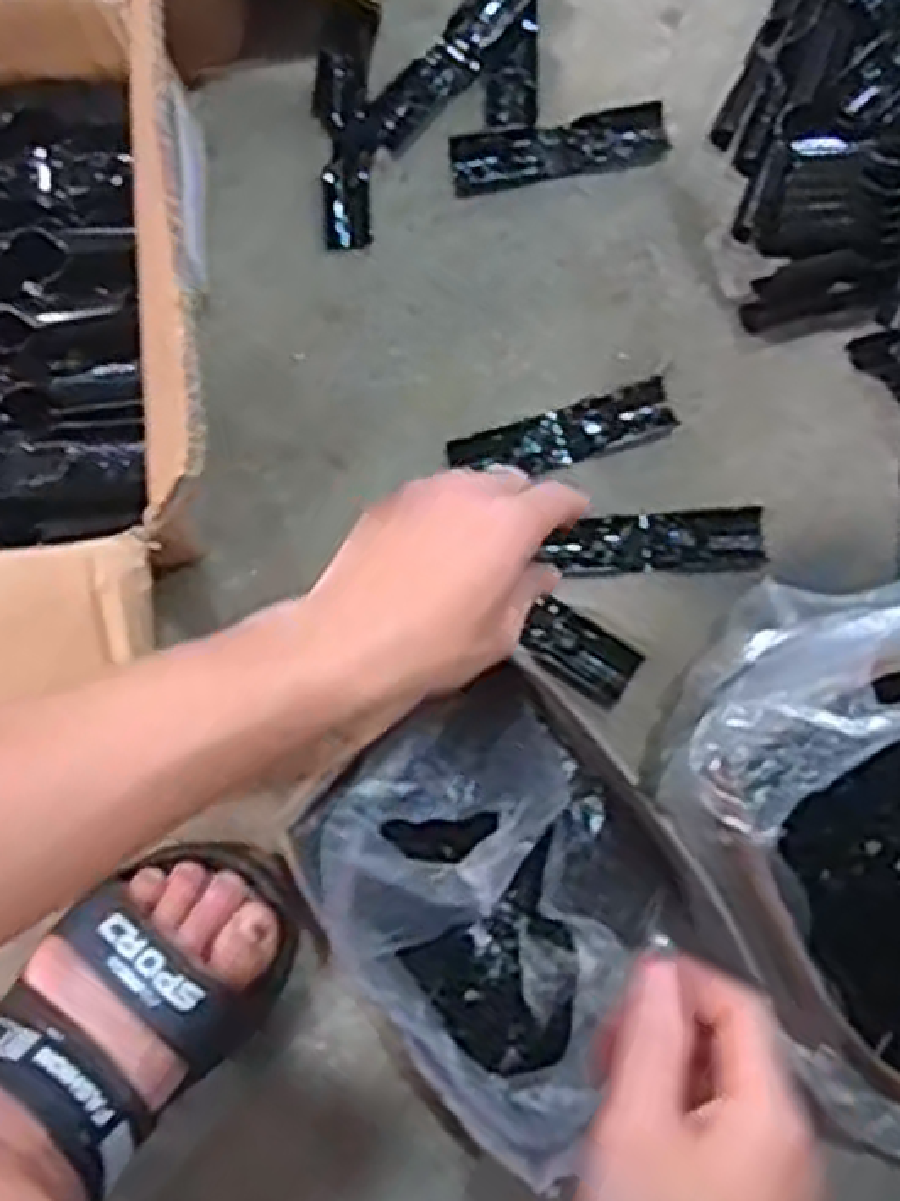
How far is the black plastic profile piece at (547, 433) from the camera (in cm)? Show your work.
Opposite edges: (448, 466), (667, 395)
Real size ≈ 13.0 cm
Apparent size = √((667 − 448)² + (466 − 395)²) = 230 px
Focal length ≈ 1240 px
Distance from the camera = focal length × real size / apparent size = 1240 × 13.0 / 230 = 70.1 cm
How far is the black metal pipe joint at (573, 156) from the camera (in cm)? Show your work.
Opposite edges: (449, 167), (667, 131)
Real size ≈ 13.2 cm
Apparent size = √((667 − 449)² + (167 − 131)²) = 221 px
Distance from the camera = focal length × real size / apparent size = 1240 × 13.2 / 221 = 74.1 cm
